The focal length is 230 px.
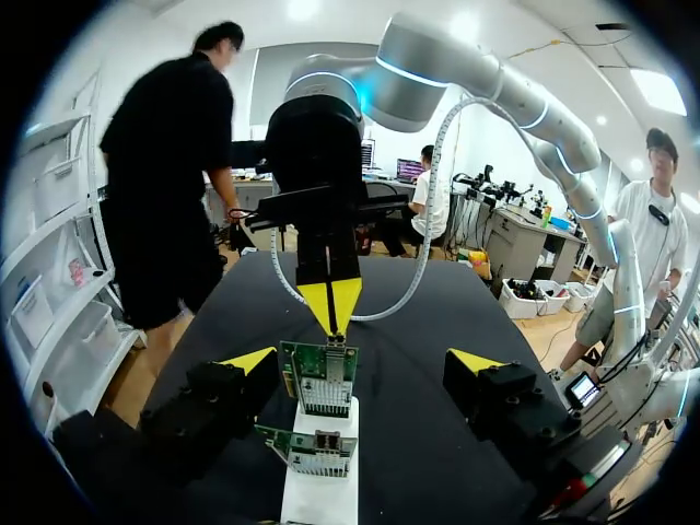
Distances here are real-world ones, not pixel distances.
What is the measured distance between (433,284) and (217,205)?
2.938m

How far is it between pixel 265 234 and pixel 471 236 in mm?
2004

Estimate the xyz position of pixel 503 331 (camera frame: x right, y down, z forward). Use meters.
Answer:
(0.304, 0.137, 0.409)

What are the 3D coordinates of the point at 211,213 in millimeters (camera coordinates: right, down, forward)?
(-1889, -682, 2424)

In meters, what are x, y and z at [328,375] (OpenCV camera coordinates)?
(-0.029, 0.097, 0.190)

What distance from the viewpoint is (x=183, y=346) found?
297mm

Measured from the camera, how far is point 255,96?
2.206 m

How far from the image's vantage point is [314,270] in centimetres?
17.7

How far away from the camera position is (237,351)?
319 millimetres

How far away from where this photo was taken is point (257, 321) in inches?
15.31

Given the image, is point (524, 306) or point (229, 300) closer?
point (229, 300)

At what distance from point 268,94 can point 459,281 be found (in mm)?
3184

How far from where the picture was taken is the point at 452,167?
2641 millimetres

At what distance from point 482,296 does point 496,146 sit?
9.807 ft

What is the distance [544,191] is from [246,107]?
4.176m

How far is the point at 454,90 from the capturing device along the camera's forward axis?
84.43 inches

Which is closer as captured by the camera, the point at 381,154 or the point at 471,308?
the point at 471,308

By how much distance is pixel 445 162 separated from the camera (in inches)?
103.05

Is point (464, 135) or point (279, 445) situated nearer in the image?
point (279, 445)

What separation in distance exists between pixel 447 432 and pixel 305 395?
0.635ft

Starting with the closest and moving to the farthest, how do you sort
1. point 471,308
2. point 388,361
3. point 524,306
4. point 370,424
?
point 370,424, point 388,361, point 471,308, point 524,306

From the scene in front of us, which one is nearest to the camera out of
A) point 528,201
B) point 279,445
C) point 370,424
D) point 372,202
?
point 279,445

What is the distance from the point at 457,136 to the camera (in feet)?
8.050
